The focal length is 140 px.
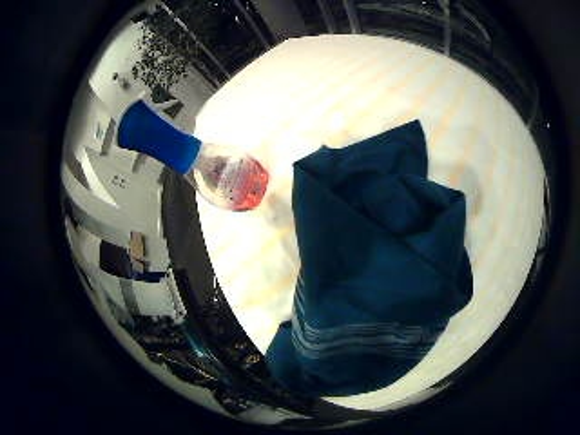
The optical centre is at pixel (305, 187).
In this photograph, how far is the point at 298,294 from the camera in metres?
0.131

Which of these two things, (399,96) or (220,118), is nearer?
(399,96)

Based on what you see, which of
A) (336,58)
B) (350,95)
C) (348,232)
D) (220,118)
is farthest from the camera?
(220,118)

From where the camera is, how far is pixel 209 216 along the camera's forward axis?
290 mm

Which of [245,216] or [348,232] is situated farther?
[245,216]

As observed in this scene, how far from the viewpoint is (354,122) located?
0.245 metres

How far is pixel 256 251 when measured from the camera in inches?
8.40

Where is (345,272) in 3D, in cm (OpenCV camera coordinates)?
(3.2, 8.4, 10.6)

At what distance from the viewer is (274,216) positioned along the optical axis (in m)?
0.227

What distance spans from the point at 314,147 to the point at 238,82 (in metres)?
0.814

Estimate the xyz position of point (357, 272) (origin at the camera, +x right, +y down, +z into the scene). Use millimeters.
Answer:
(43, 84, 103)

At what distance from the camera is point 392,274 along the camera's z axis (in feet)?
0.312

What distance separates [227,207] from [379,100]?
35.7cm

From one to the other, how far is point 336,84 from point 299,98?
0.105m

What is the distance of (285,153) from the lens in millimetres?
274

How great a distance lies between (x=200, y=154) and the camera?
0.136 m

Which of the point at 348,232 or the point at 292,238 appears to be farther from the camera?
the point at 292,238

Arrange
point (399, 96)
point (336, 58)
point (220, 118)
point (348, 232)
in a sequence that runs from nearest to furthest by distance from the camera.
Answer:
point (348, 232) → point (399, 96) → point (336, 58) → point (220, 118)

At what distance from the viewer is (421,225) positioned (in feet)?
0.408

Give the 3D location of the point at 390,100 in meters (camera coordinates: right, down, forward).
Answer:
(0.171, -0.169, 0.237)

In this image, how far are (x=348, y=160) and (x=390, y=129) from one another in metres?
0.094

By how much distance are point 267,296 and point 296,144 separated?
11.34 inches

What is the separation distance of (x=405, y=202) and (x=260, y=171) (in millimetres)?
227
